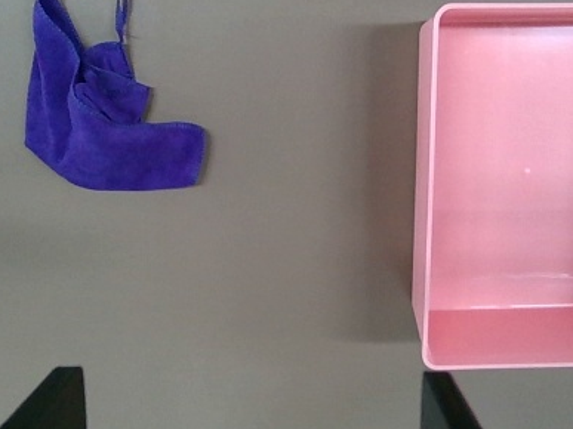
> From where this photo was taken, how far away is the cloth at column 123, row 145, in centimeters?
55.5
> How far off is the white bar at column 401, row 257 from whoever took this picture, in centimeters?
Not in frame.
